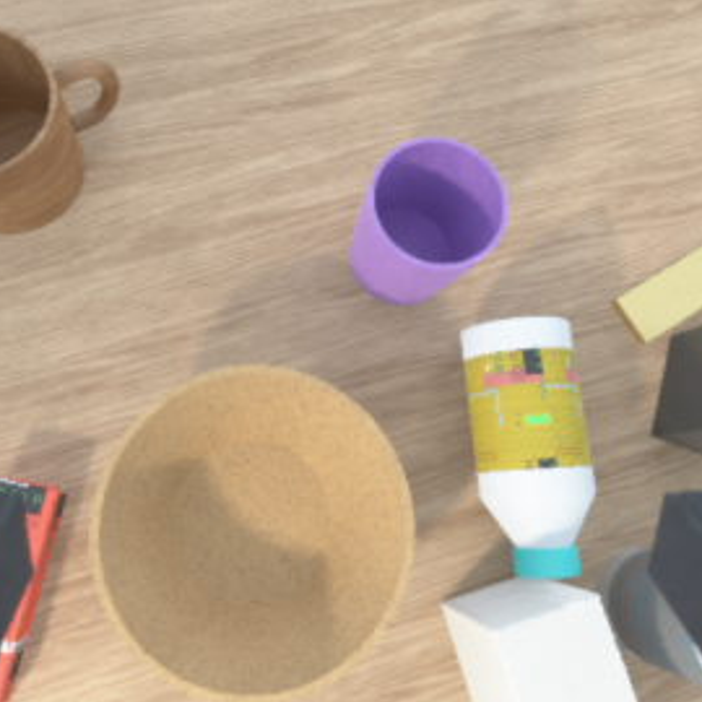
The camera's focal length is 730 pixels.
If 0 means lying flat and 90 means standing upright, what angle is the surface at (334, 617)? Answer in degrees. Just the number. 61
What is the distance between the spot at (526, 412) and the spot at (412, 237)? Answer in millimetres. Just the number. 120
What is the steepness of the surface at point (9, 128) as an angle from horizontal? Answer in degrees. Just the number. 0
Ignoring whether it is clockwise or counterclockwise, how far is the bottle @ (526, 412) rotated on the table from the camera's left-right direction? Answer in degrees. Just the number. 86
